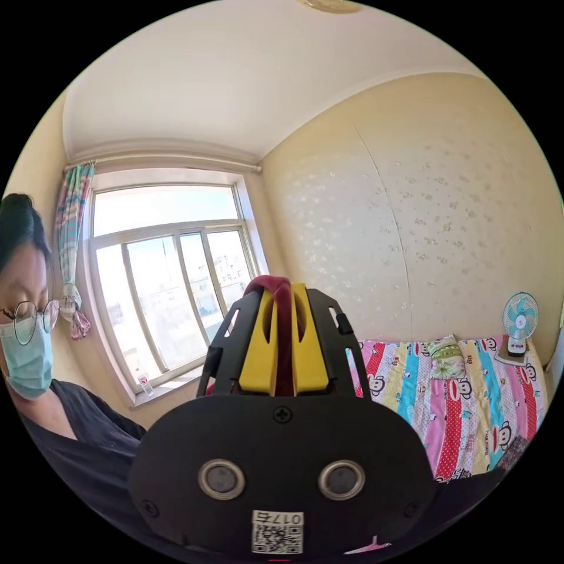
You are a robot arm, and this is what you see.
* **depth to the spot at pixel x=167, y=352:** 1.492 m
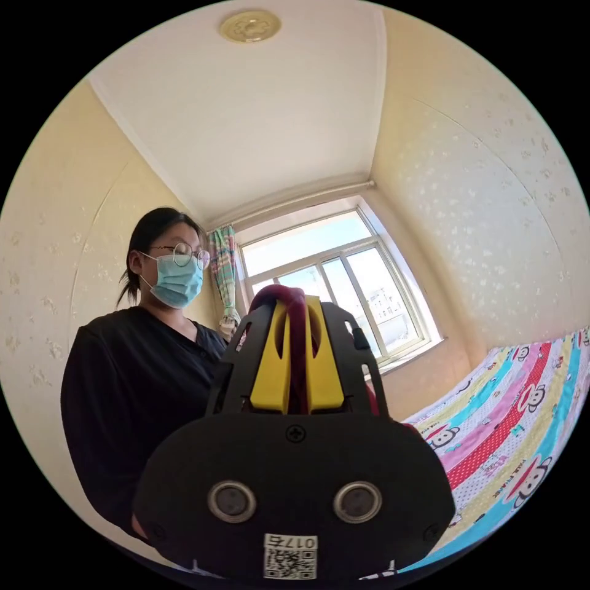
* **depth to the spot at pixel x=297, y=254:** 2.487 m
